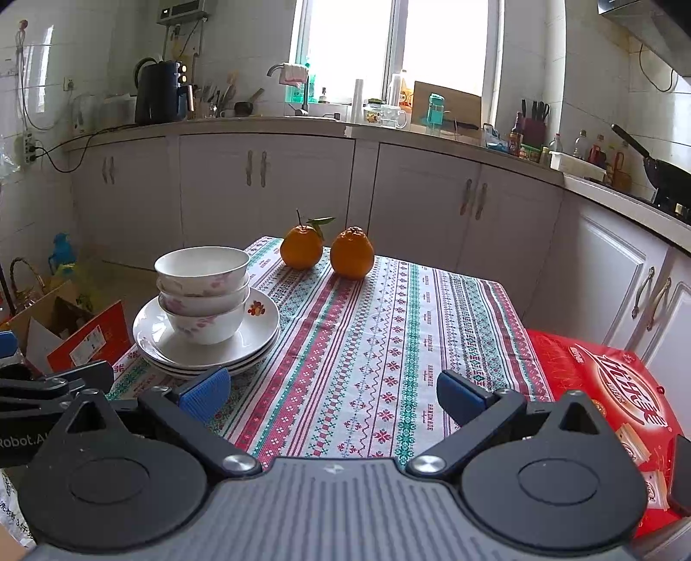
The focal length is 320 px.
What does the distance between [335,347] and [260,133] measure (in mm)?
1010

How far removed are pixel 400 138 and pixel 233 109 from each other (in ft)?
3.31

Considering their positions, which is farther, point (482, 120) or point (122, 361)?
point (482, 120)

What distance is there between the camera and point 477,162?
1.02 metres

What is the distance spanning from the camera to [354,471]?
0.06m

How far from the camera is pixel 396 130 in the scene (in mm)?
1009

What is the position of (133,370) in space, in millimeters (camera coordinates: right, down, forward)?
(-242, 90, 326)

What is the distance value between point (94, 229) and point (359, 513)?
2004mm

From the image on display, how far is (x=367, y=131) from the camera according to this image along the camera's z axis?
3.382 ft

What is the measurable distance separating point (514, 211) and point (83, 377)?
1.32 meters

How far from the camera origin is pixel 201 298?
0.31m

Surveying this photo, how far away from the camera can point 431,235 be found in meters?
1.20

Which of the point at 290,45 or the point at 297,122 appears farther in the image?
the point at 290,45

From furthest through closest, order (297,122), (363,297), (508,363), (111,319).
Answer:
(297,122), (111,319), (363,297), (508,363)

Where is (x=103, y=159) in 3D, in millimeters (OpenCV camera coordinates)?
(-1182, -699, 1215)

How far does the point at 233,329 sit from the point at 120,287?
155.9 cm

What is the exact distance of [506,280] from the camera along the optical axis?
4.001ft

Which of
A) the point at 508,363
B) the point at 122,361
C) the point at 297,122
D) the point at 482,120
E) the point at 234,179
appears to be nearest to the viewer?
the point at 122,361

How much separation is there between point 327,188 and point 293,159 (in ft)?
0.57

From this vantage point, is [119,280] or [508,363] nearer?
[508,363]

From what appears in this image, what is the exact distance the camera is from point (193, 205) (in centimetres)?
128.7

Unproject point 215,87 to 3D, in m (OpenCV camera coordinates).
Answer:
(-0.654, -1.151, 1.409)

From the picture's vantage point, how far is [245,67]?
1366mm
